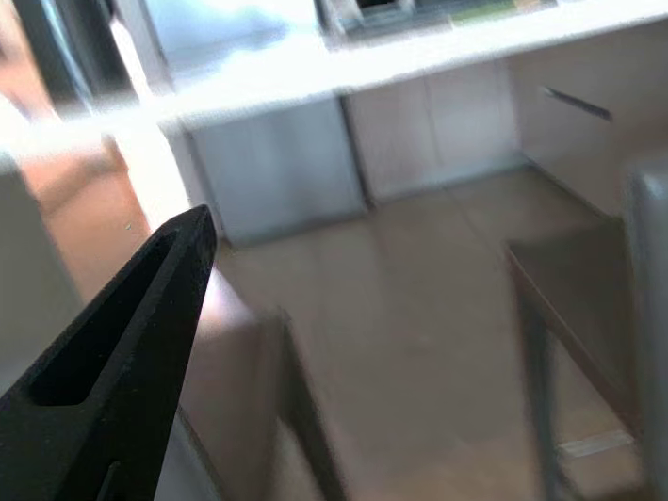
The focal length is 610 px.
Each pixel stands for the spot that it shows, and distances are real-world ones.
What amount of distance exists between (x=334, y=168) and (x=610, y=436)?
1.644 meters

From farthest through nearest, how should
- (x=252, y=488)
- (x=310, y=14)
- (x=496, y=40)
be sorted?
(x=310, y=14), (x=496, y=40), (x=252, y=488)

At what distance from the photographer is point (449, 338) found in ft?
5.199

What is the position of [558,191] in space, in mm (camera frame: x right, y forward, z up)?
(865, 2238, 224)

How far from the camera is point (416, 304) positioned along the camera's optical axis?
178.8cm

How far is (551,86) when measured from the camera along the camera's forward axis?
197.9 centimetres

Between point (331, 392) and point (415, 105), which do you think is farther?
point (415, 105)

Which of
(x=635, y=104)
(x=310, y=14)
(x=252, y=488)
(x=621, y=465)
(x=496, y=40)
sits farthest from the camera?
(x=310, y=14)

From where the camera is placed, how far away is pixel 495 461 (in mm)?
1168

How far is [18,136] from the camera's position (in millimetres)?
754

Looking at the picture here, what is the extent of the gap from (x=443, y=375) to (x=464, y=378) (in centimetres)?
5.4

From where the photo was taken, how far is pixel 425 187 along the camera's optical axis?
2.621 meters

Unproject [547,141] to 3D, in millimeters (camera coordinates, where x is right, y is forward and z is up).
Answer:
(797, 2161, 402)

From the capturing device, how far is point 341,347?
168.6 cm

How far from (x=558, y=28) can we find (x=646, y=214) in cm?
44.5

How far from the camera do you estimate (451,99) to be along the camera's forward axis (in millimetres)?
2498

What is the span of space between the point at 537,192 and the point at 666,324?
6.625 feet

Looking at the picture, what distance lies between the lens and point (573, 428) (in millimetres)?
1186

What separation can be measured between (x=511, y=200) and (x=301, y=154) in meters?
0.863

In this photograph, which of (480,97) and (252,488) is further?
(480,97)

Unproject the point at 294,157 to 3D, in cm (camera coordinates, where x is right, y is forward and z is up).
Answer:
(-15.0, 249.3, 37.5)

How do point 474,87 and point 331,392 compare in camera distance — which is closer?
point 331,392

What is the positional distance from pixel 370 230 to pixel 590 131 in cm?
92.9
